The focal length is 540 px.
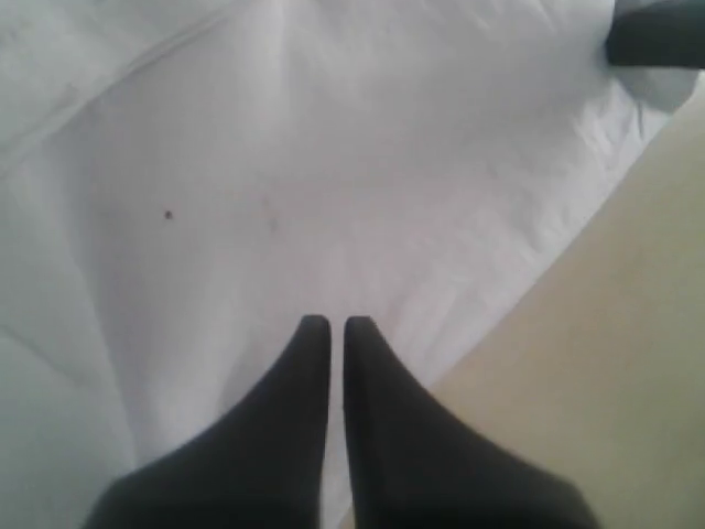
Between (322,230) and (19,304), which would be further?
(322,230)

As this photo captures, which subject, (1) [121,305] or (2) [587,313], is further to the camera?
(2) [587,313]

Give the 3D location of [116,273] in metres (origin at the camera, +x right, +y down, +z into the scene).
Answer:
(-0.070, 0.010, 0.163)

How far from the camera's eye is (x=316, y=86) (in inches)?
7.75

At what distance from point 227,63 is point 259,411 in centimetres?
13.1

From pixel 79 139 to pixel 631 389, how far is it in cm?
29.9

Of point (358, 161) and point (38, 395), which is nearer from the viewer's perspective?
point (38, 395)

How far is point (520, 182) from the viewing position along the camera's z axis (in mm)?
255

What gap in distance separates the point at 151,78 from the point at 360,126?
77 millimetres

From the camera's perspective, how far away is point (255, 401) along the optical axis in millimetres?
85

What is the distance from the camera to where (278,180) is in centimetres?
19.0

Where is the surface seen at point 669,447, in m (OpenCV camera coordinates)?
(0.190, 0.124, 0.326)

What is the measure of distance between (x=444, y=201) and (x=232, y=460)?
0.178 meters

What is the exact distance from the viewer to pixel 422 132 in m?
0.223

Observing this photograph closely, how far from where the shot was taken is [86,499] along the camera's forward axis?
0.526ft

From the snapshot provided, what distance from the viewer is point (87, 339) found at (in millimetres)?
160

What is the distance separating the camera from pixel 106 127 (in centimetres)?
16.0

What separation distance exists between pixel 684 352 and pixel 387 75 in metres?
0.260

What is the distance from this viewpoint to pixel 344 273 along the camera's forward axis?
20.5cm

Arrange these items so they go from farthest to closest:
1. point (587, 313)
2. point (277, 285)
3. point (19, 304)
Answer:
point (587, 313) > point (277, 285) > point (19, 304)

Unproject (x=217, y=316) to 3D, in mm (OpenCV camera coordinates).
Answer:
(-44, 25, 180)

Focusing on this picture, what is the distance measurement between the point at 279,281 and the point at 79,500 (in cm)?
8.7

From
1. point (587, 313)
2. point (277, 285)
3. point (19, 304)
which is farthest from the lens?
point (587, 313)
